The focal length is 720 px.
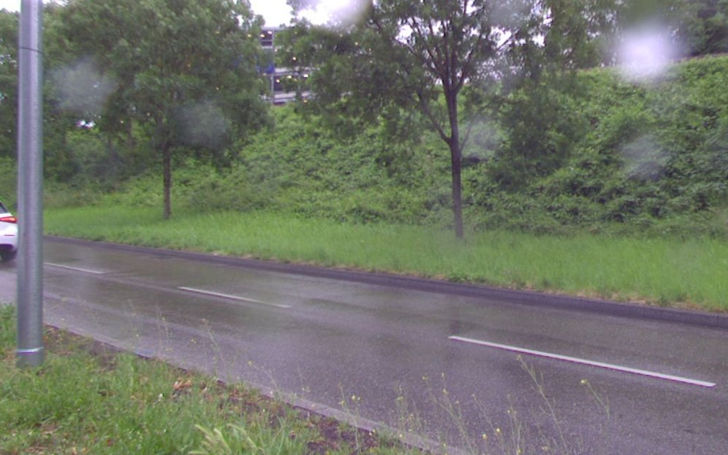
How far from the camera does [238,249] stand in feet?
59.5

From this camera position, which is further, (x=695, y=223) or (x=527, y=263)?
(x=695, y=223)

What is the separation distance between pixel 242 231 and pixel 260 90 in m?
6.90

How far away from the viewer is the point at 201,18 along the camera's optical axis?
1006 inches

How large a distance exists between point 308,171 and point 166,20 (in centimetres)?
966

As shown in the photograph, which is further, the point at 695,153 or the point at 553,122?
the point at 695,153

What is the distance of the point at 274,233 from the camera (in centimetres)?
2129

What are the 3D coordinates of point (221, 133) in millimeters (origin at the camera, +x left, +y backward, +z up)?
(4891, -25674, 3223)

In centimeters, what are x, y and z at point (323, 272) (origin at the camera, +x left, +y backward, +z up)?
(77, -1460, -85)

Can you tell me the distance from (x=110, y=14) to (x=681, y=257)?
2063 centimetres

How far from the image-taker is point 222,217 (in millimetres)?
27748

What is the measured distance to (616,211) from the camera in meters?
18.1

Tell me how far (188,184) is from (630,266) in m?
30.1

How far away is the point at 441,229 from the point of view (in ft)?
68.1

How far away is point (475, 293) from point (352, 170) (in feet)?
61.7

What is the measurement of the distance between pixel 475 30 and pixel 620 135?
6.83m

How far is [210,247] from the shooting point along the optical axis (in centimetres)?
1849

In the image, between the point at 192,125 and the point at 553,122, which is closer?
the point at 553,122

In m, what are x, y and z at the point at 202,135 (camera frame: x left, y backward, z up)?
(5.49, -25.54, 3.13)

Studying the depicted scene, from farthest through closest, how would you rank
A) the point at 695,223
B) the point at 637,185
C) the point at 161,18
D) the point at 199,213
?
1. the point at 199,213
2. the point at 161,18
3. the point at 637,185
4. the point at 695,223

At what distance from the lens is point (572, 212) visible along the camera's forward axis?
19281 mm

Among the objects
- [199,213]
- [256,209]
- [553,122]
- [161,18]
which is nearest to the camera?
[553,122]

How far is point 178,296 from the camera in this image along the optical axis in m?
11.9
